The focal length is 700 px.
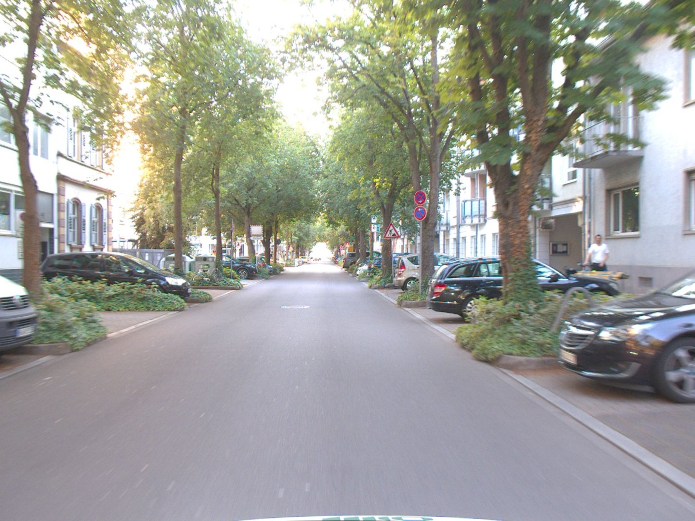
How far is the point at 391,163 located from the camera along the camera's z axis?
32666 mm

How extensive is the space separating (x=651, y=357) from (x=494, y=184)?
484 centimetres

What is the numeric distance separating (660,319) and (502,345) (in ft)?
9.85

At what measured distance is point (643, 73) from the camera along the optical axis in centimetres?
821

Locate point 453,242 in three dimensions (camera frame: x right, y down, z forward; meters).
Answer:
(7.43, -1.21, 49.42)

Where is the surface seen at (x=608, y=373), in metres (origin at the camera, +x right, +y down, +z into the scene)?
(2.75, 1.13, 7.44)

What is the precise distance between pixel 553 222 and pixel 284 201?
3340cm

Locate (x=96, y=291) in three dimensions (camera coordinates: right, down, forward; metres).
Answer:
(-7.01, 0.82, 19.53)

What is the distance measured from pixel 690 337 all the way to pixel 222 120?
22.0 meters

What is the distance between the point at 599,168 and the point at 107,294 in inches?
623

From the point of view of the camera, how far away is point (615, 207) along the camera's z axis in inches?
894

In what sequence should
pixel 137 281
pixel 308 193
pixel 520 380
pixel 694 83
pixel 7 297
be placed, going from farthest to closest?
1. pixel 308 193
2. pixel 137 281
3. pixel 694 83
4. pixel 7 297
5. pixel 520 380

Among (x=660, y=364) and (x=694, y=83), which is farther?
(x=694, y=83)

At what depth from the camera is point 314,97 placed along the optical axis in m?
20.6

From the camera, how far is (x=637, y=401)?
7317 millimetres

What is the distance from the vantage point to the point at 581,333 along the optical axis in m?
7.85

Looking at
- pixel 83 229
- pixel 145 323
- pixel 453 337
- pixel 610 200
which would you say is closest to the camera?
pixel 453 337

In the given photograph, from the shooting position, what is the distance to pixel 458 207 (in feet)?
154

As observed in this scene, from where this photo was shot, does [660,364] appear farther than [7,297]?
No

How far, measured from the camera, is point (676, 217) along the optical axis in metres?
18.3

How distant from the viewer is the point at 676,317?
7.26 m

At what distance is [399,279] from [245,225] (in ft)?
78.4

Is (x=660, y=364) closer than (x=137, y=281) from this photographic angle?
Yes
